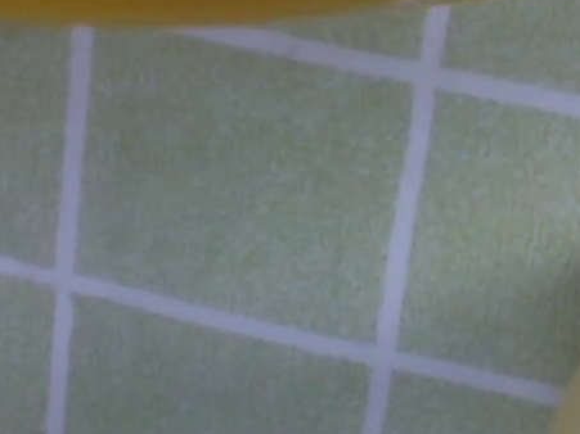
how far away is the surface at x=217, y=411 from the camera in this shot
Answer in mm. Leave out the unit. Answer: 174
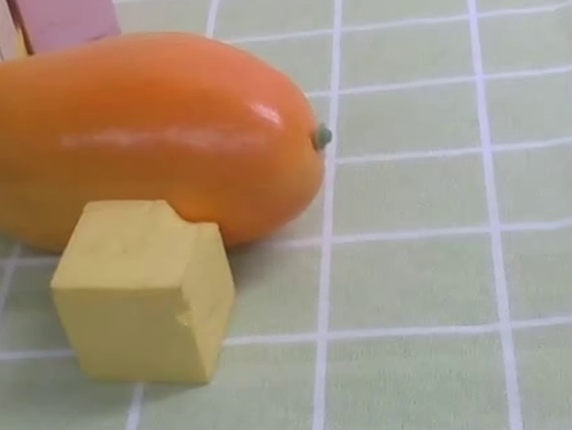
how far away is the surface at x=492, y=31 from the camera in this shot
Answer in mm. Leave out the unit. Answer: 413
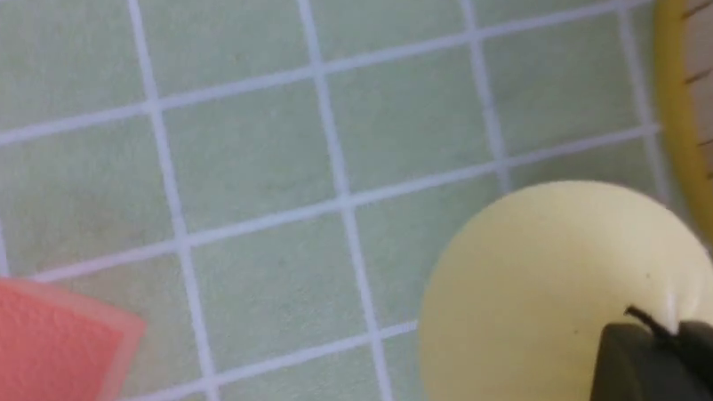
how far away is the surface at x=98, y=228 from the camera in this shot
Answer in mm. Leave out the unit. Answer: 224
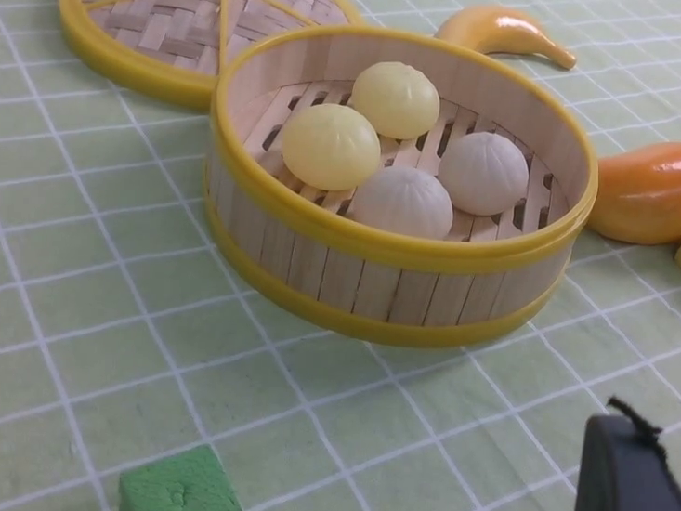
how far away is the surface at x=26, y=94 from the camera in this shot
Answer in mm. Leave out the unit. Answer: 528
